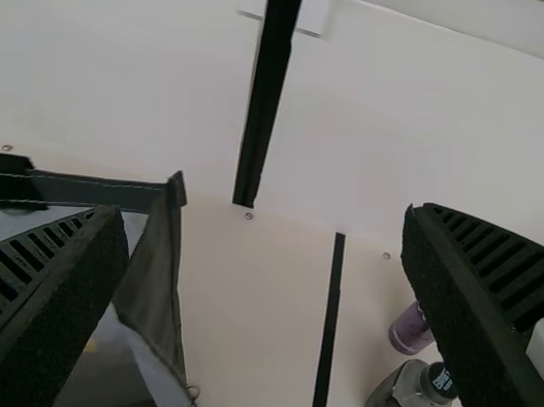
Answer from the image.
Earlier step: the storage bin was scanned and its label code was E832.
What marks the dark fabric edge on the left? A line of pale stitching
Depth-wise, which is further back, the spot at pixel (479, 176) or the spot at pixel (355, 247)? It's the spot at pixel (355, 247).
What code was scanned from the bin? E832
depth of the spot at pixel (169, 81) The depth is 0.567 meters.
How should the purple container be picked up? Grip it gently around its sides and keep clear of the container next to it.
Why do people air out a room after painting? Fresh air clears the paint fumes and helps the paint dry.
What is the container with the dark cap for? It is normally used to hold a liquid or similar contents.
Looking at this photo, what's the depth of the bottle located at (408, 405)? Close to 0.447 meters.
